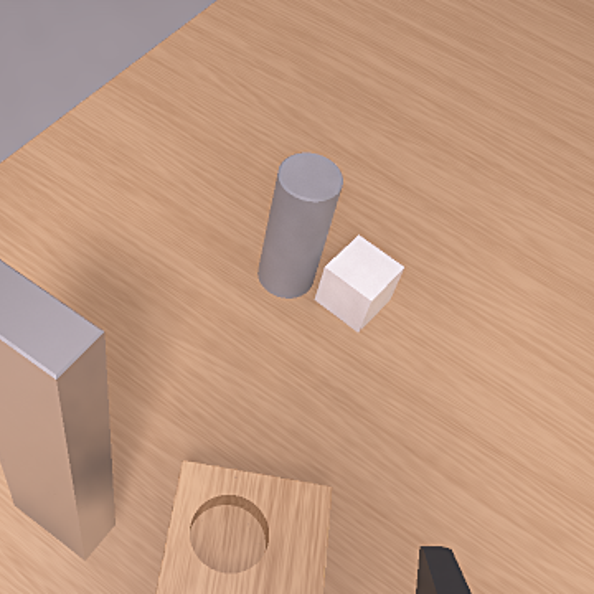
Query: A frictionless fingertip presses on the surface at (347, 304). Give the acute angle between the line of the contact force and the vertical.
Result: approx. 90 degrees
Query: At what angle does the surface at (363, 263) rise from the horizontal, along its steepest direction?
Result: approx. 0 degrees
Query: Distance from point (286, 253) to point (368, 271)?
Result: approx. 4.6 cm
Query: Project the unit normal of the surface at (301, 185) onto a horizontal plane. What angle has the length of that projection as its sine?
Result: approx. 1 degree
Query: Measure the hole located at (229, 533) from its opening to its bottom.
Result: approx. 1.2 cm
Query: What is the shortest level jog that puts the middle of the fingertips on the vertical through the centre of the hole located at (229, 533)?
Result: approx. 8.9 cm
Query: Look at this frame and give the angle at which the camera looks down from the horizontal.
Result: approx. 54 degrees
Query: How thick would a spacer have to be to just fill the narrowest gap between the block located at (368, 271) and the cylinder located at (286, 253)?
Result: approx. 0.6 cm
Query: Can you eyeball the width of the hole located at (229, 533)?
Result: approx. 3.3 cm
